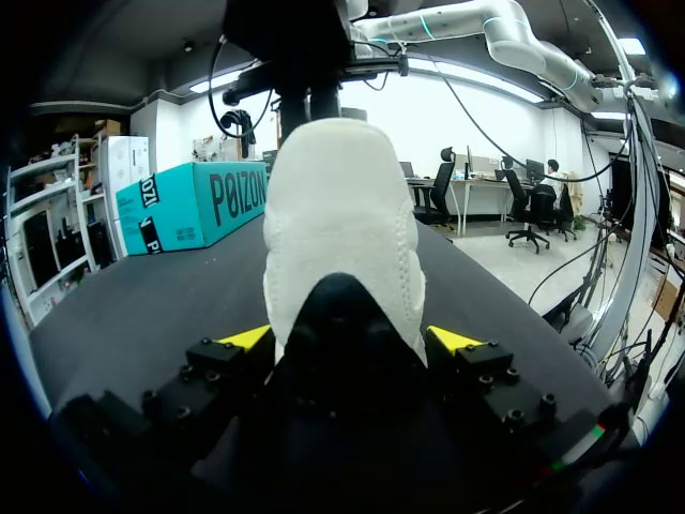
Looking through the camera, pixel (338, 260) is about 63 mm away.
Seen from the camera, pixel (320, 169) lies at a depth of 62 mm.
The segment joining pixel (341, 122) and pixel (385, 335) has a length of 67 mm.
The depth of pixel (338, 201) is 62 mm.
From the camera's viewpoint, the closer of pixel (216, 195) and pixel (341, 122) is pixel (341, 122).
